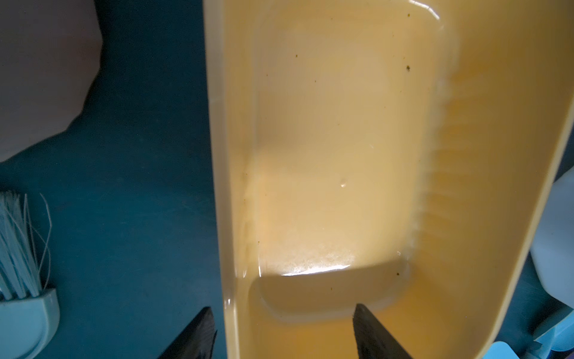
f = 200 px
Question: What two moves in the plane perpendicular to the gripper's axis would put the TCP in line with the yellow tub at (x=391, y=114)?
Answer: Right 7.8 cm, up 6.9 cm

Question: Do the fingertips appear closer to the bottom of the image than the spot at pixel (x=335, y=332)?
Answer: No

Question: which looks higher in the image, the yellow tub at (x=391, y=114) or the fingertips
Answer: The yellow tub at (x=391, y=114)

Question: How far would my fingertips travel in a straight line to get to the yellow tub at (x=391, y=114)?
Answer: About 13.8 cm

